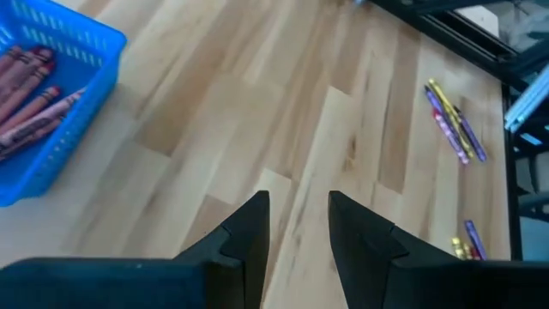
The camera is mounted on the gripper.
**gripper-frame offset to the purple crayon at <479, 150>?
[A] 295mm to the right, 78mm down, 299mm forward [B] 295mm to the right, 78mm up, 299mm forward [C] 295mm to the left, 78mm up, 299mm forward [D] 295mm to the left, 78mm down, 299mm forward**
[A] 295mm to the right, 78mm down, 299mm forward

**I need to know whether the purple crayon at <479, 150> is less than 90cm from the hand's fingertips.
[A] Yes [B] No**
[A] Yes

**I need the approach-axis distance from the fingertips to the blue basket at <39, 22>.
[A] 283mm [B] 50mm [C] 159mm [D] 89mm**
[C] 159mm

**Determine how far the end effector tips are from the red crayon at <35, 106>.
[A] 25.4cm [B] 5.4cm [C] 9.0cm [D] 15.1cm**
[A] 25.4cm

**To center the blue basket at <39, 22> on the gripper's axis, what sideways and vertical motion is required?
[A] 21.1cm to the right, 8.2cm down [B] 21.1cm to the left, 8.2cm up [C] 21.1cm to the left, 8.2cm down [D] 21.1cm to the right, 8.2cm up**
[B] 21.1cm to the left, 8.2cm up

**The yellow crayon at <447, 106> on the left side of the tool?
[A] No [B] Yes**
[A] No

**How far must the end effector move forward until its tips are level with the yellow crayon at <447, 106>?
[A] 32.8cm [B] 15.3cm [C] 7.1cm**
[A] 32.8cm

